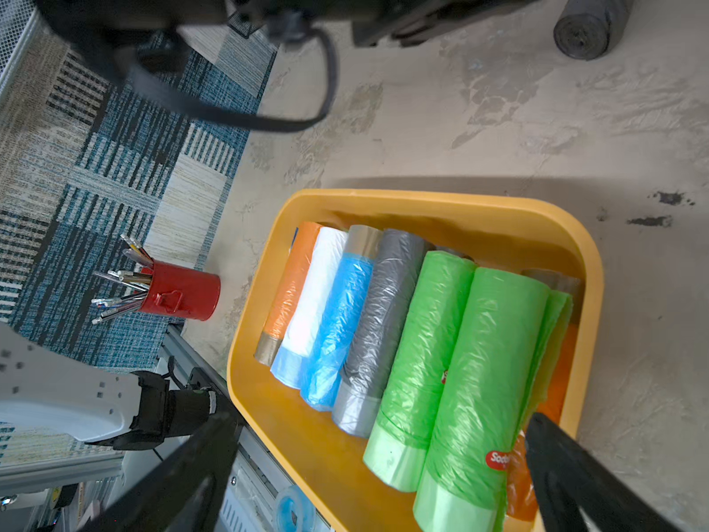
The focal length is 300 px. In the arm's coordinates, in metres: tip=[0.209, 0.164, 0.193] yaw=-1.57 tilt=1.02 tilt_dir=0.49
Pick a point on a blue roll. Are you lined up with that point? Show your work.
Blue roll: at (340, 320)
Where the gripper would land, going straight down: (484, 419)
Gap right in the picture ≈ -0.118 m
Gap up in the picture ≈ 0.067 m
Picture right, in the arm's axes = (cos(yaw), sin(yaw)) = (cos(-1.57), sin(-1.57)) = (0.001, -1.000)
Picture up, in the arm's axes = (-sin(yaw), cos(yaw)) = (1.000, 0.001)
Move = gap right × picture right + gap up × picture up = -0.118 × (0.001, -1.000) + 0.067 × (1.000, 0.001) = (0.067, 0.118) m
Target = tip + move = (0.209, 0.164) + (0.067, 0.118) = (0.276, 0.282) m
Distance to move = √(0.067² + 0.118²) = 0.136 m
Lined up (within 0.02 m)? 0.136 ≥ 0.02, so no
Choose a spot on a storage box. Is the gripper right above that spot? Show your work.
Storage box: at (514, 233)
Where the gripper would land, going straight down: (484, 419)
Gap right in the picture ≈ 0.023 m
Gap up in the picture ≈ 0.121 m
Picture right, in the arm's axes = (cos(yaw), sin(yaw)) = (cos(-1.57), sin(-1.57)) = (0.001, -1.000)
Picture up, in the arm's axes = (-sin(yaw), cos(yaw)) = (1.000, 0.001)
Move = gap right × picture right + gap up × picture up = 0.023 × (0.001, -1.000) + 0.121 × (1.000, 0.001) = (0.121, -0.023) m
Target = tip + move = (0.209, 0.164) + (0.121, -0.023) = (0.330, 0.141) m
Distance to move = √(0.121² + (-0.023)²) = 0.123 m
Lined up (within 0.02 m)? 0.123 ≥ 0.02, so no
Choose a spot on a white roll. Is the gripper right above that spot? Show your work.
White roll: at (296, 348)
Where the gripper would land, going straight down: (484, 419)
Gap right in the picture ≈ -0.176 m
Gap up in the picture ≈ 0.049 m
Picture right, in the arm's axes = (cos(yaw), sin(yaw)) = (cos(-1.57), sin(-1.57)) = (0.001, -1.000)
Picture up, in the arm's axes = (-sin(yaw), cos(yaw)) = (1.000, 0.001)
Move = gap right × picture right + gap up × picture up = -0.176 × (0.001, -1.000) + 0.049 × (1.000, 0.001) = (0.049, 0.176) m
Target = tip + move = (0.209, 0.164) + (0.049, 0.176) = (0.258, 0.340) m
Distance to move = √(0.049² + 0.176²) = 0.183 m
Lined up (within 0.02 m)? 0.183 ≥ 0.02, so no
